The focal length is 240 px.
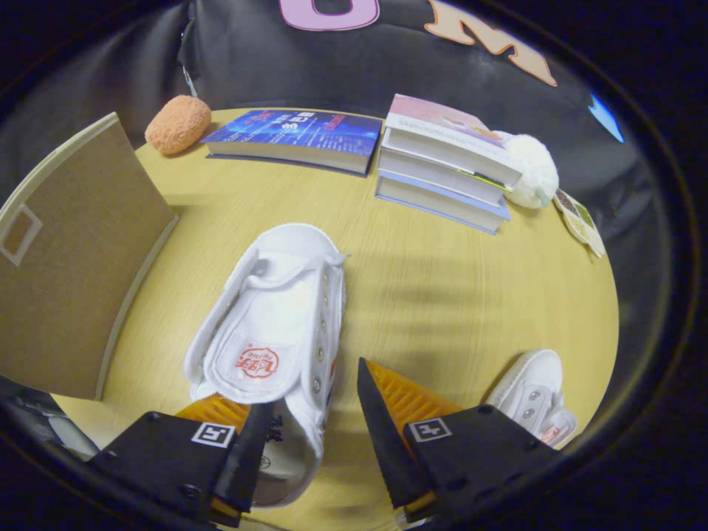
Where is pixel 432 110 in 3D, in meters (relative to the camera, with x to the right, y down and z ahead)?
(0.133, -0.274, 0.287)

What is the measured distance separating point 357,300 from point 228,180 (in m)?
0.245

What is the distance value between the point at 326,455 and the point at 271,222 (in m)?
0.251

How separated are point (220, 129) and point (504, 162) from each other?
0.430 m

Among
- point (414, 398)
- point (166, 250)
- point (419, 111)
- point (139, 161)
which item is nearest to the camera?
point (414, 398)

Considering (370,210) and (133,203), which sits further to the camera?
(370,210)

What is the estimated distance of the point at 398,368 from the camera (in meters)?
0.174

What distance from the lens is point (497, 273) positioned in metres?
0.240

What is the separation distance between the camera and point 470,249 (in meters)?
0.251

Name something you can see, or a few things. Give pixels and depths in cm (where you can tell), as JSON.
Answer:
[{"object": "white shoe", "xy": [273, 332], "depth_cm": 12.4}, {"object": "storage box", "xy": [62, 266]}]

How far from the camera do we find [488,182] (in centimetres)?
22.8

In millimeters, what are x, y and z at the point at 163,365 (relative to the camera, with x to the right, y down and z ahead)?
(-158, 97, 140)

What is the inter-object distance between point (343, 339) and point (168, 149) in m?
0.448

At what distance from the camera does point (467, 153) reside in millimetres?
212

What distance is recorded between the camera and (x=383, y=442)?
0.067 metres

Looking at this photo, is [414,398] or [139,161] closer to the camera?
[414,398]

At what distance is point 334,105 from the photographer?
1.852 feet

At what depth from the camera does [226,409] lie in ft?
0.253
